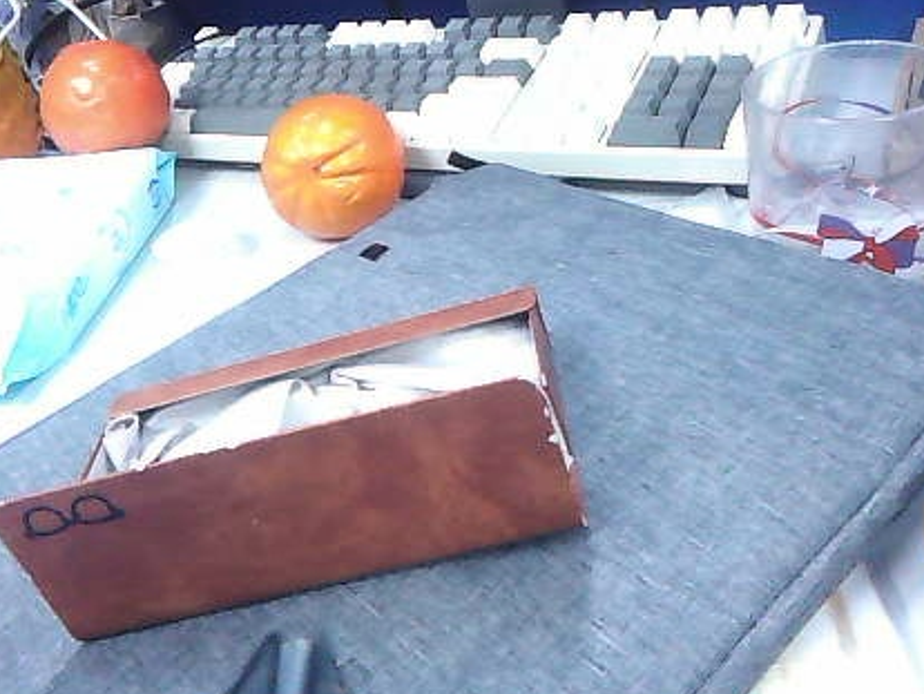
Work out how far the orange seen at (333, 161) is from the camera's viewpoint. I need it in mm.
518 millimeters.

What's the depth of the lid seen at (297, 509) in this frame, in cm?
28.2 centimeters.

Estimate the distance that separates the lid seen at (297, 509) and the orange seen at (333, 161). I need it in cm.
26.4 centimeters.

